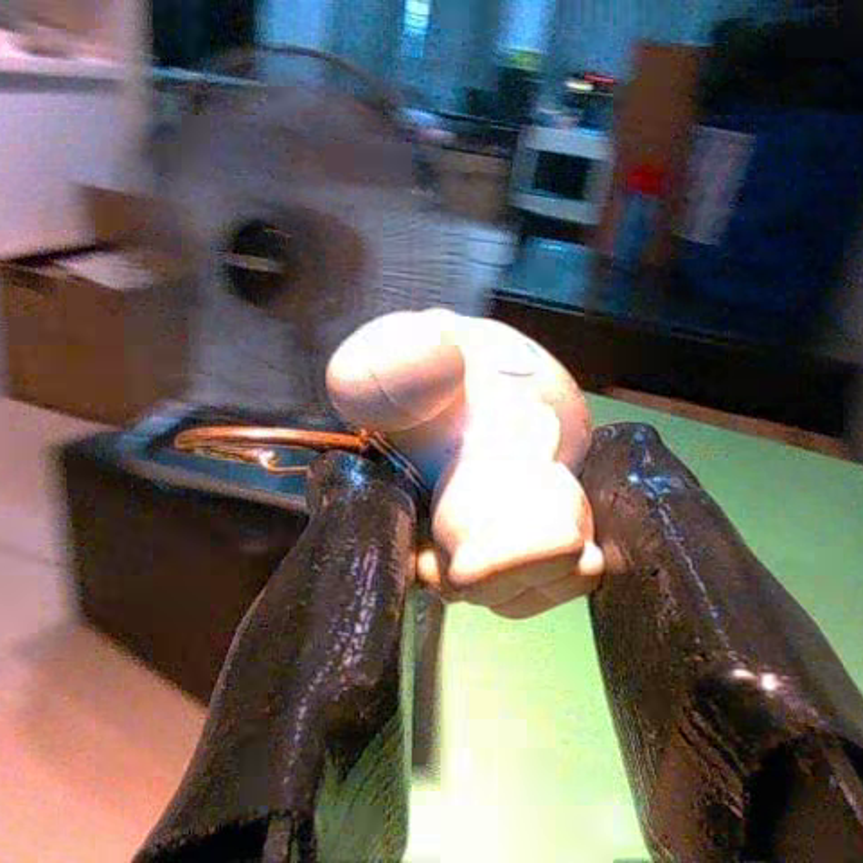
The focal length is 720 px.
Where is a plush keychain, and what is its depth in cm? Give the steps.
Position in the image: (482, 409)
Endpoints: (413, 312), (560, 603)
Size in the image = √((560 − 413)² + (603 − 312)²) = 326 px
Physical size ≈ 4.1 cm
Depth = focal length × physical size ÷ size in the image = 720 × 4.1 ÷ 326 = 9.1 cm
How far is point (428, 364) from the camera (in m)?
0.089
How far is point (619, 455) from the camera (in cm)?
8.7
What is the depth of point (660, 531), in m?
0.071
